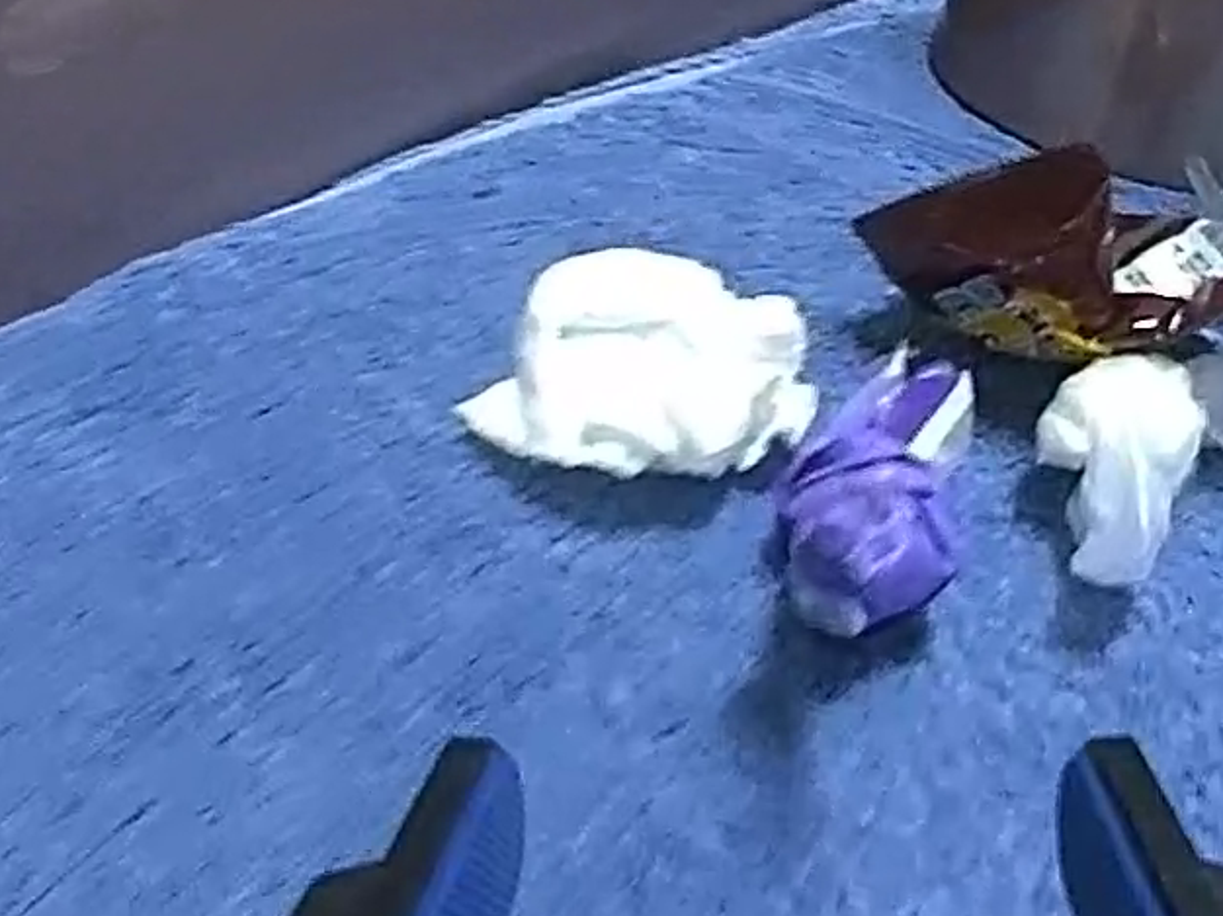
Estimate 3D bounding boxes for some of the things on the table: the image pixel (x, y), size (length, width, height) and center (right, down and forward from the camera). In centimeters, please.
1. purple candy wrapper: [868, 534]; [8.2, 3.4, 3.0]; [5.3, 0.3, 23.6] cm

